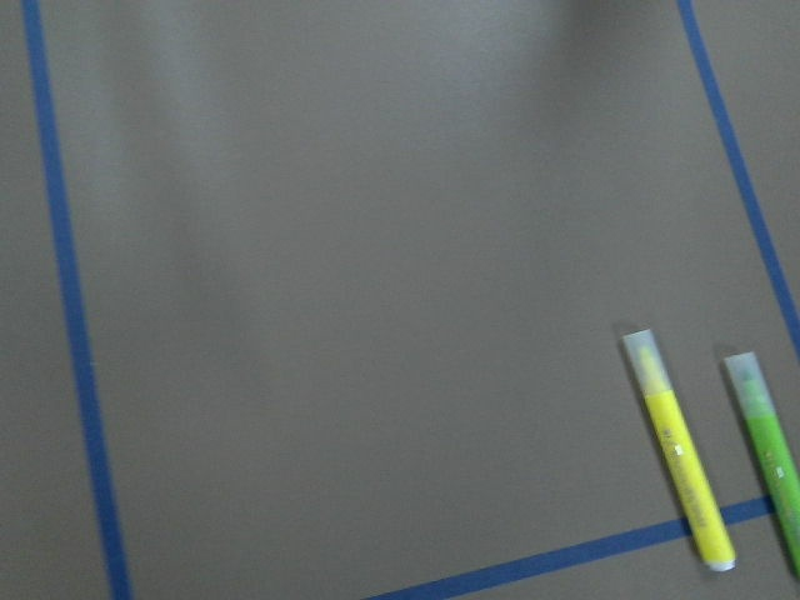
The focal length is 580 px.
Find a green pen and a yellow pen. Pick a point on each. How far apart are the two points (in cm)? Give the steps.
Green pen: pixel (779, 471), depth ≈ 33.2 cm
Yellow pen: pixel (690, 480), depth ≈ 32.5 cm
Difference in the image plane ≈ 5.5 cm
Depth difference = 33.2 - 32.5 = 0.7 cm
Distance = √(difference in the image plane² + depth difference²) = √(5.5² + 0.7²) = 5.5 cm
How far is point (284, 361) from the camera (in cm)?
32.3
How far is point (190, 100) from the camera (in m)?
0.344
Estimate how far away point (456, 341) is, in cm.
33.6
